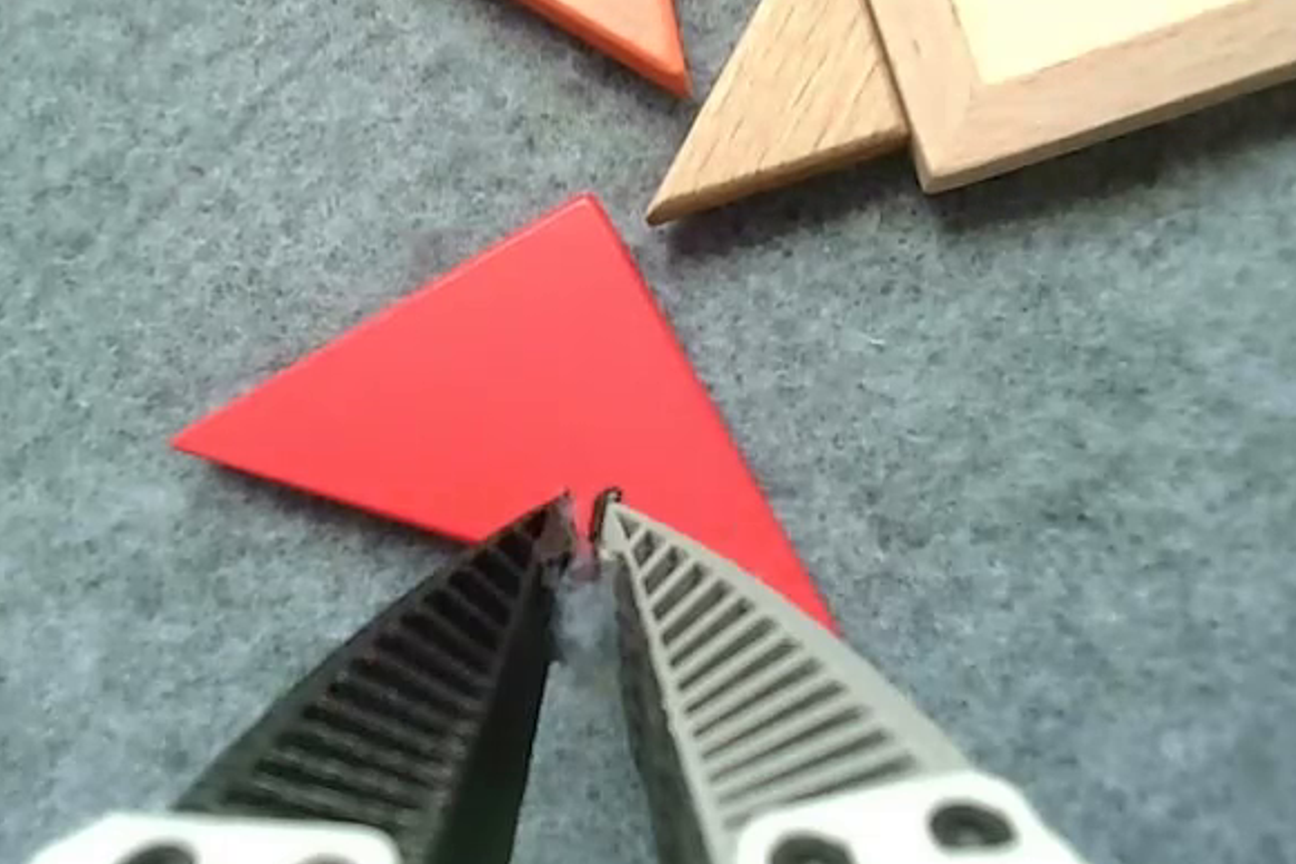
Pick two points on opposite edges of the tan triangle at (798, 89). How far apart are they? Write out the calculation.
True span ≈ 2.4 cm
Opposite edges: (734, 54), (898, 144)
Span in pixels = sqrt((898 - 734)^2 + (144 - 54)^2) = 187 px
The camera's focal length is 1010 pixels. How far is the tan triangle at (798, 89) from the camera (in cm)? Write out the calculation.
Distance from the camera = focal length * true span / span in pixels = 1010 * 2.4 / 187 = 13.0 cm
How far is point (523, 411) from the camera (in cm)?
13.1
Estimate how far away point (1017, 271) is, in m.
0.130
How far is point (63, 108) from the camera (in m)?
0.155
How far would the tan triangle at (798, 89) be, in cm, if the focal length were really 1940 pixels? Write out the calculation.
Distance from the camera = focal length * true span / span in pixels = 1940 * 2.4 / 187 = 24.9 cm
